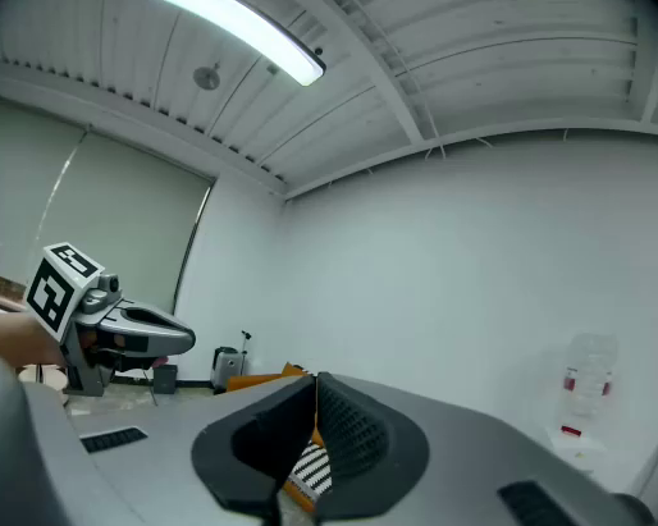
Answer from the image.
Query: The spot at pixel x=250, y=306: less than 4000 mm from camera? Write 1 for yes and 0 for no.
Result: 1
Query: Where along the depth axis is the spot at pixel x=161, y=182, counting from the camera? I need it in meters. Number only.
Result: 1.960
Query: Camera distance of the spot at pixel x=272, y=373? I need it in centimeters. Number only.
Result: 216.6
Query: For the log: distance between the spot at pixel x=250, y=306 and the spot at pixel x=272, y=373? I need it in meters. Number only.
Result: 0.966
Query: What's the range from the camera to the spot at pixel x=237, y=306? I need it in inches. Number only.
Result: 95.8
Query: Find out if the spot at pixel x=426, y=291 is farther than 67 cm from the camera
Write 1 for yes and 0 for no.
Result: 1
